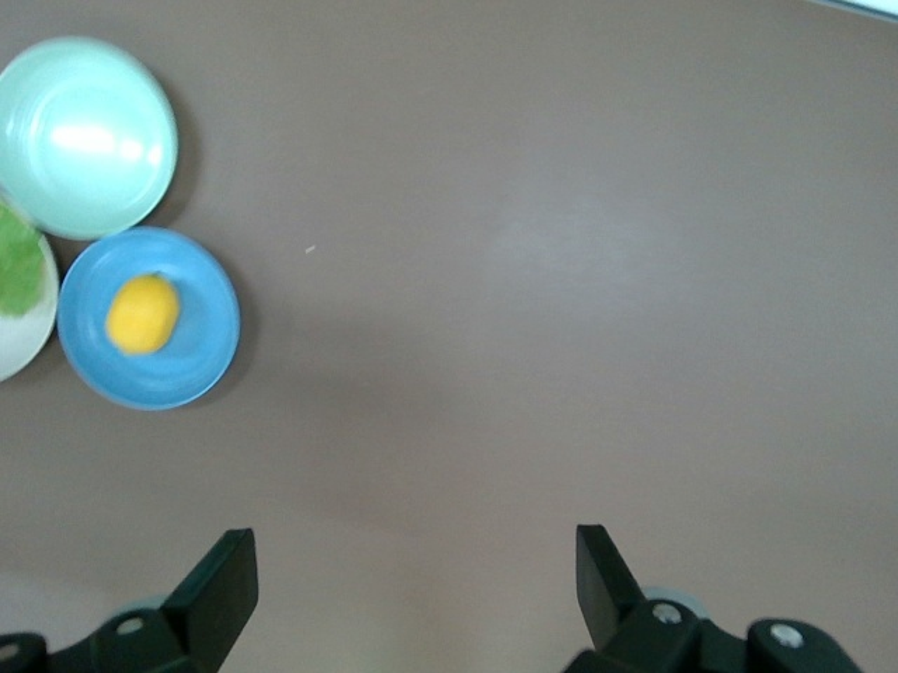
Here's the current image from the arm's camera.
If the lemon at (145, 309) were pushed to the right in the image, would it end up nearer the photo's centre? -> Yes
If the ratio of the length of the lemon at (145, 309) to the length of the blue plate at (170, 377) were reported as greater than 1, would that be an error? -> Yes
